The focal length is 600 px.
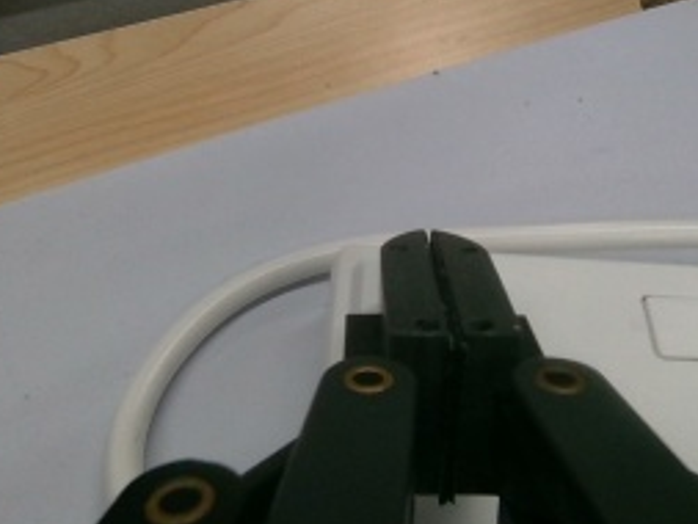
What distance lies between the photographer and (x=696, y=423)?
0.340 ft

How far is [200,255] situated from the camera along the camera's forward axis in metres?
0.154

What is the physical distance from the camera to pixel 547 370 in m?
0.072

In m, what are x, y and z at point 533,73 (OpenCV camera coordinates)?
(0.062, -0.063, 0.196)

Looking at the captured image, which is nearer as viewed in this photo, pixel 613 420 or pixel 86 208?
pixel 613 420

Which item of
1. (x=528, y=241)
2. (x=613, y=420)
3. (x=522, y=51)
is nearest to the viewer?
(x=613, y=420)

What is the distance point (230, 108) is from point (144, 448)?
13.3 cm

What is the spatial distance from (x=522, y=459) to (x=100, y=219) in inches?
5.13

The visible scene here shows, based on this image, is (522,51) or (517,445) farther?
(522,51)

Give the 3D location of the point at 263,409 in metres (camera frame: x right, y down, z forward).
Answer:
(-0.018, 0.032, 0.130)

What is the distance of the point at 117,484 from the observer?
113mm

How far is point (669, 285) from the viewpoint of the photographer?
0.391 feet

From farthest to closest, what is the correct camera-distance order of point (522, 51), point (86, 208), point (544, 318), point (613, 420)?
point (522, 51), point (86, 208), point (544, 318), point (613, 420)

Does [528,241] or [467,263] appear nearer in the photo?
[467,263]

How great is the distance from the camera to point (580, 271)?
0.397ft

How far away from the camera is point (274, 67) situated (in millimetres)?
230

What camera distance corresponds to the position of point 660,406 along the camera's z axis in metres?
0.105

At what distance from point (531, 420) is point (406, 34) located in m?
0.210

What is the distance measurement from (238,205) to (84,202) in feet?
0.137

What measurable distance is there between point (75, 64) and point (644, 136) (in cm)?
20.4

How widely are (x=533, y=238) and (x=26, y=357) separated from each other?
0.392 ft

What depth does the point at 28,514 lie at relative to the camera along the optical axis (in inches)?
4.69

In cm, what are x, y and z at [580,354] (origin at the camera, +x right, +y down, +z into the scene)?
(4.3, 1.7, 11.1)
